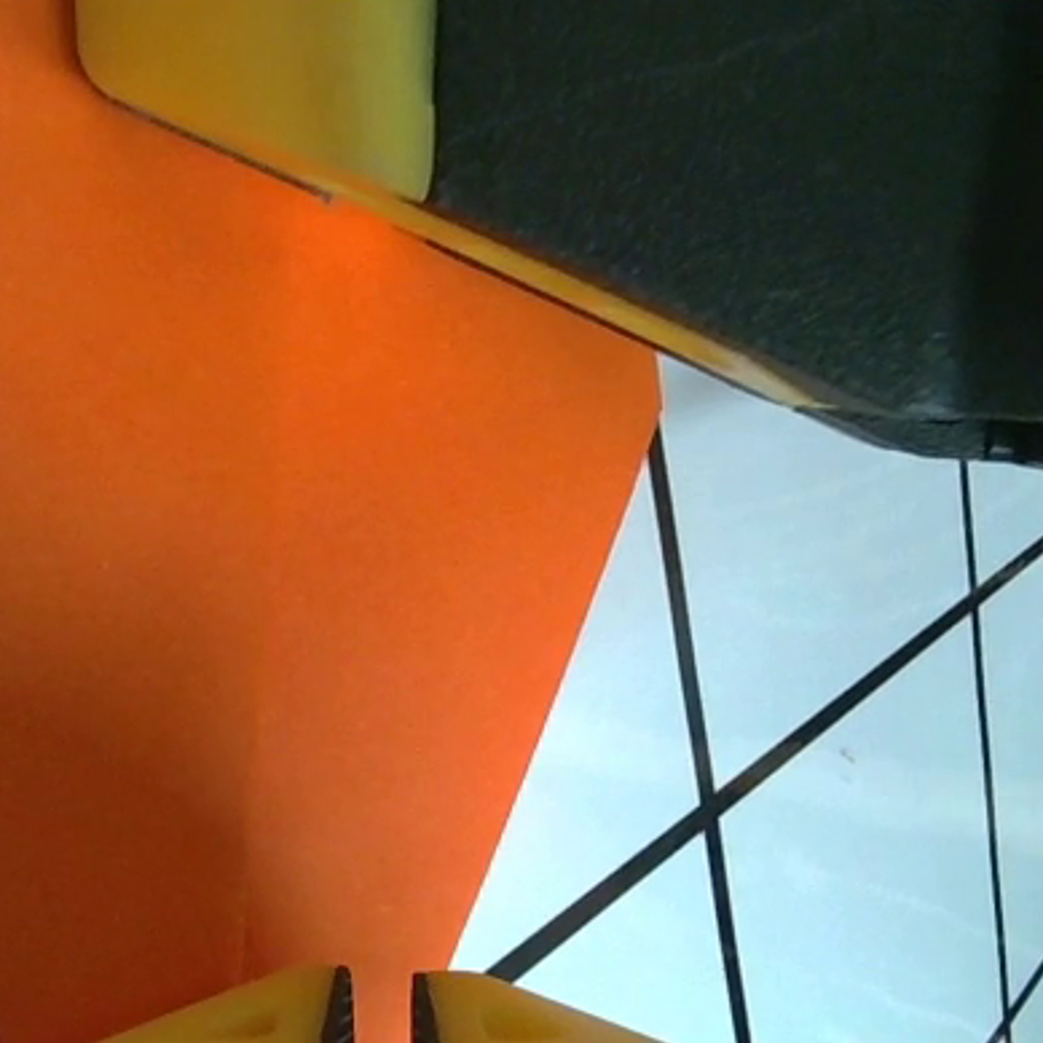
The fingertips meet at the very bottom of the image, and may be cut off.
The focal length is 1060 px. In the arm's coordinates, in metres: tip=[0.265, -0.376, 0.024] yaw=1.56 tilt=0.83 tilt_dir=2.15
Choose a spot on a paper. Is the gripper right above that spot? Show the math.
Paper: pixel (183, 518)
Where the gripper would land: (286, 973)
Gap right in the image ≈ -0.011 m
Gap up in the image ≈ 0.044 m
Image right, in the arm's axes = (cos(yaw), sin(yaw)) = (cos(1.56), sin(1.56)) = (0.011, 1.000)
Image up, in the arm's axes = (-sin(yaw), cos(yaw)) = (-1.000, 0.011)
Move = gap right × image right + gap up × image up = -0.011 × (0.011, 1.000) + 0.044 × (-1.000, 0.011) = (-0.044, -0.011) m
Goal = tip + move = (0.265, -0.376) + (-0.044, -0.011) = (0.221, -0.387) m
Distance to move = √((-0.044)² + (-0.011)²) = 0.045 m
Lined up (within 0.02 m)? 0.045 ≥ 0.02, so no
